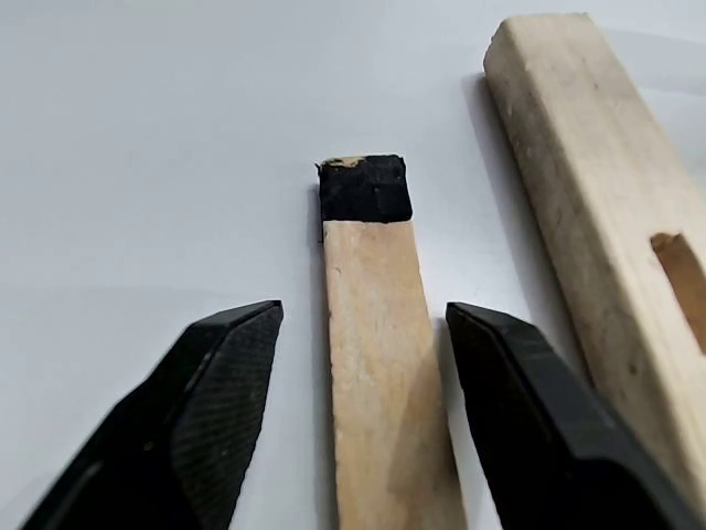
Prompt: Can you tell how far point 365,307 is from the camera?
[a] 86 millimeters [b] 44 millimeters
Response: [a] 86 millimeters

Prompt: Need depth of point 458,422 from the camera.
[a] 46 millimeters [b] 89 millimeters [c] 170 millimeters [d] 24 millimeters
Response: [b] 89 millimeters

Prompt: How far does the camera sit from point 578,20?
[a] 276 millimeters [b] 183 millimeters [c] 121 millimeters [d] 80 millimeters
Response: [c] 121 millimeters

Prompt: How far back from point 295,513 is point 628,129 along the optical axis?
[a] 46 millimeters [b] 26 millimeters
Response: [b] 26 millimeters

Prompt: I'm wondering how far point 295,513 is from point 537,24.
[a] 590 millimeters [b] 315 millimeters [c] 169 millimeters [d] 90 millimeters
Response: [c] 169 millimeters

Prompt: Give me the range from the camera to point 301,199.
[a] 58 millimeters [b] 16 millimeters [c] 30 millimeters [d] 111 millimeters
Response: [d] 111 millimeters

Prompt: dist point 365,307 to point 628,129?
[a] 95 millimeters [b] 163 millimeters
Response: [a] 95 millimeters

